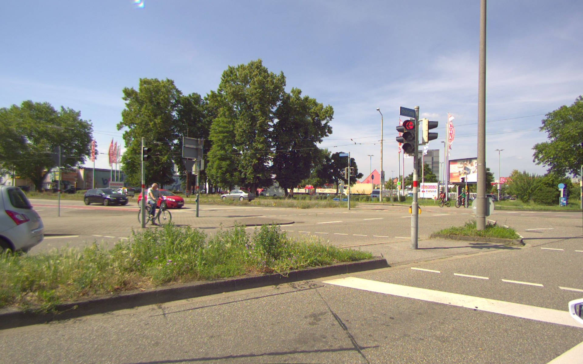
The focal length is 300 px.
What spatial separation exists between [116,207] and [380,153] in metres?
28.6

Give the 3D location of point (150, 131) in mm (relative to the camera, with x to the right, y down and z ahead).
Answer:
(-28845, -10162, 60270)

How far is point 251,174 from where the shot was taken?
4634 centimetres

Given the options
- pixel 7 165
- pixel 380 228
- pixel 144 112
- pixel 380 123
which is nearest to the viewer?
pixel 380 228

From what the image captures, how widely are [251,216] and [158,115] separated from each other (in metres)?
46.1

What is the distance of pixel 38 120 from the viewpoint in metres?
69.7

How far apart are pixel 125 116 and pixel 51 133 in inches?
864

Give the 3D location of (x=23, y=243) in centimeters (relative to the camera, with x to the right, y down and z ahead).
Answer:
(-472, 99, 522)

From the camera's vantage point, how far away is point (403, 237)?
8905 mm

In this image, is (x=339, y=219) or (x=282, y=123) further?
(x=282, y=123)

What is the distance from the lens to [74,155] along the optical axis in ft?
238

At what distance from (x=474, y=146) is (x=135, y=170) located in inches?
2459

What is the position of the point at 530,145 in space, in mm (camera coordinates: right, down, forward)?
(31217, -4908, 39356)

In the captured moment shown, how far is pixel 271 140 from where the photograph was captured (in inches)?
2165

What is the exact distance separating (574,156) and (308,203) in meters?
38.2

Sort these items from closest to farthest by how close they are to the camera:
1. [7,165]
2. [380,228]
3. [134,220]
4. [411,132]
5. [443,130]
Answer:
1. [411,132]
2. [380,228]
3. [134,220]
4. [443,130]
5. [7,165]

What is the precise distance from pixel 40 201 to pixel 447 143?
49.8m

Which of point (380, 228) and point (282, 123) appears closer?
point (380, 228)

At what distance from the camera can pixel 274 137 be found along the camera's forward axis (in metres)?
53.4

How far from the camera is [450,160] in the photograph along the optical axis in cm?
3625

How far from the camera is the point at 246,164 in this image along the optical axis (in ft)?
164

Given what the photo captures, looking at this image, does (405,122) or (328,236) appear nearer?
(405,122)

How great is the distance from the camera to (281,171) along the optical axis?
51648mm
